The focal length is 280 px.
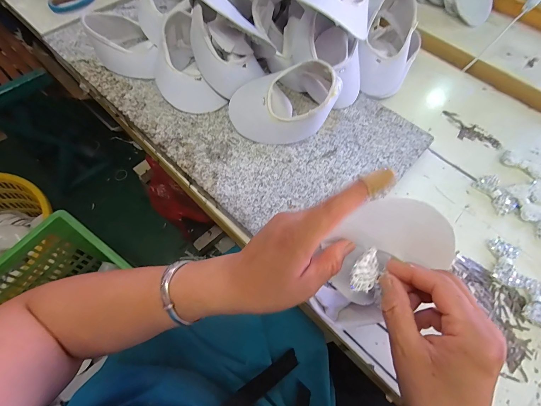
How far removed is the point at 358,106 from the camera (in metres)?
0.435

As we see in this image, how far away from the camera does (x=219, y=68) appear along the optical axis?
1.312 feet

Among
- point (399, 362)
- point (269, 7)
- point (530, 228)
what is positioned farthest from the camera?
point (269, 7)

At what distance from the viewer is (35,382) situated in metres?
0.208

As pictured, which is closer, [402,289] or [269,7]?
[402,289]

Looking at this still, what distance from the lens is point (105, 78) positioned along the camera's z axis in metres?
0.436

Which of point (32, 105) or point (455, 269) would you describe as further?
point (32, 105)

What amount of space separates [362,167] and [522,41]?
481 mm

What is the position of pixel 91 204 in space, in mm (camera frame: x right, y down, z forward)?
(-765, 8, 1185)

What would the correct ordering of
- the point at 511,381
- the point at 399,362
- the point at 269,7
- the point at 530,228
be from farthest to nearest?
the point at 269,7 → the point at 530,228 → the point at 511,381 → the point at 399,362

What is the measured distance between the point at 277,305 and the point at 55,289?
0.214 m

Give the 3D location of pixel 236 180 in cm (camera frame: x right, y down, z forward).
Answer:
(-4.4, -2.9, 36.0)

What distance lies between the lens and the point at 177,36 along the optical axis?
443 mm

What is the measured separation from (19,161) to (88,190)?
377 millimetres

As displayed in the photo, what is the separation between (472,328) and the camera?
172 millimetres

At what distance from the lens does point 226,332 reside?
423 millimetres

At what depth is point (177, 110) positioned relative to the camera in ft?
1.355

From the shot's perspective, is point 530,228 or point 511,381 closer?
point 511,381

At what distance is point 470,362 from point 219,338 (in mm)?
336

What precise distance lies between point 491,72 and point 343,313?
538 mm

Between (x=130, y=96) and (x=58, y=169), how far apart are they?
943 mm

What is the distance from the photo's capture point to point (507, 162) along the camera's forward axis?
0.416 meters

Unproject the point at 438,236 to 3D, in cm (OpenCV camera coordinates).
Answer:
(13.9, 2.8, 22.9)
